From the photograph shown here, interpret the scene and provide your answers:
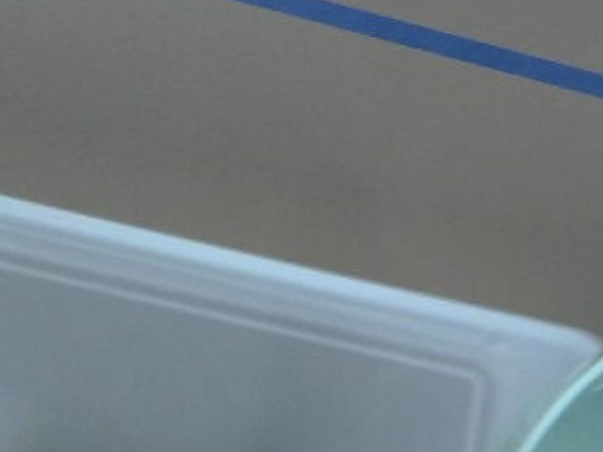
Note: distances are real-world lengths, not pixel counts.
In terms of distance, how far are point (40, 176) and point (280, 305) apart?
10.1 cm

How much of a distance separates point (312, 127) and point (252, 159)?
0.026 meters

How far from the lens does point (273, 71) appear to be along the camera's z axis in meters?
0.336

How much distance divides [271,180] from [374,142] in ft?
0.137

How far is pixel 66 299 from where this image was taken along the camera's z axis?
1.066 feet

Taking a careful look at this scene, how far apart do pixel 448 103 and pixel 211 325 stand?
0.404 ft

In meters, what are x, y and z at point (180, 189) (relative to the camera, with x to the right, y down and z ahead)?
(-0.045, -0.014, 0.331)

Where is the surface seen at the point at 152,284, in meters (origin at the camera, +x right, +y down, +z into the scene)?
(-0.054, 0.021, 0.325)

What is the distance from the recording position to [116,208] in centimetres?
33.0

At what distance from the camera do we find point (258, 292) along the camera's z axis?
1.065 feet

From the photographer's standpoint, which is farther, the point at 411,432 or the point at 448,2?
the point at 448,2

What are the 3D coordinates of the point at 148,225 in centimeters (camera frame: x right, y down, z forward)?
(-5.6, -0.1, 32.9)

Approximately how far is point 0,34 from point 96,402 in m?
0.142

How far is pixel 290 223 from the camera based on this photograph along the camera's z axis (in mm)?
329

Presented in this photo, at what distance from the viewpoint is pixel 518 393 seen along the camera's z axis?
0.319m

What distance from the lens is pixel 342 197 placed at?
33.0 cm

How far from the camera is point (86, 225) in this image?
12.92 inches

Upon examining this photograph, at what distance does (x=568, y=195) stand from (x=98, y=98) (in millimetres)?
184

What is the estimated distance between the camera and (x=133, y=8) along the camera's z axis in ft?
1.116

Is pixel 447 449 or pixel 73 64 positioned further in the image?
pixel 73 64

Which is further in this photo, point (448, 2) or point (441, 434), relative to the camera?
point (448, 2)
